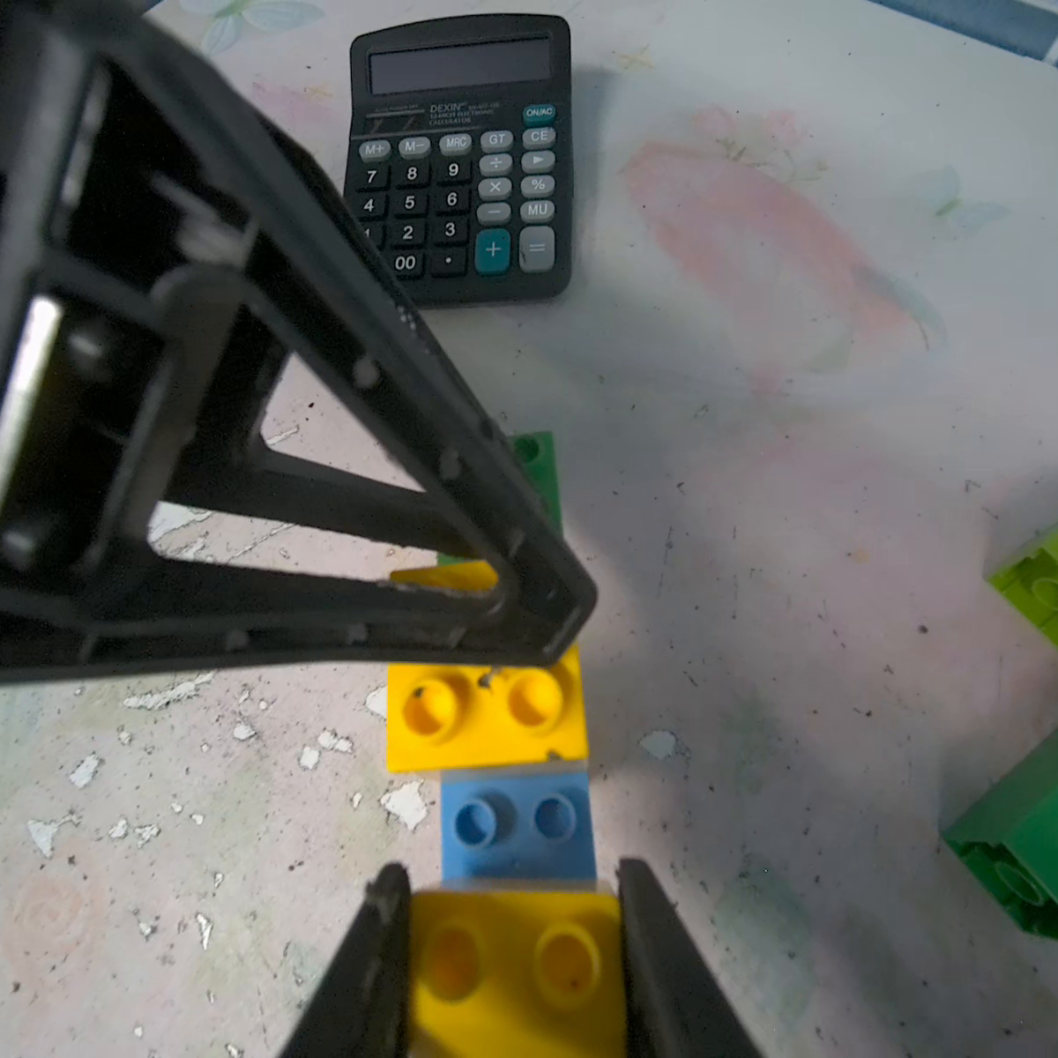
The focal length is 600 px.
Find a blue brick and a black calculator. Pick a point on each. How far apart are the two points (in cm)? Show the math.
Blue brick: at (512, 824), depth ≈ 10.4 cm
Black calculator: at (459, 163), depth ≈ 31.2 cm
Difference across the image ≈ 23.4 cm
Depth difference = 31.2 - 10.4 = 20.8 cm
Distance = √(difference across the image² + depth difference²) = √(23.4² + 20.8²) = 31.3 cm
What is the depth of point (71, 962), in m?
0.213
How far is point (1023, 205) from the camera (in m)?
0.297
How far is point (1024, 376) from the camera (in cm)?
26.2
